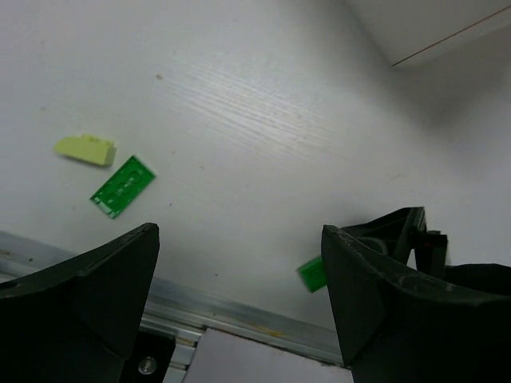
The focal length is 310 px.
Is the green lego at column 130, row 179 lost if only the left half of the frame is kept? No.
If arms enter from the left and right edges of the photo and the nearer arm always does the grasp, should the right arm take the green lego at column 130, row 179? No.
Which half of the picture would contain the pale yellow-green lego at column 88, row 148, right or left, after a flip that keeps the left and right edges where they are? Left.
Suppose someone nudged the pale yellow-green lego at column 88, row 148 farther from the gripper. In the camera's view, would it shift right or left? Left.
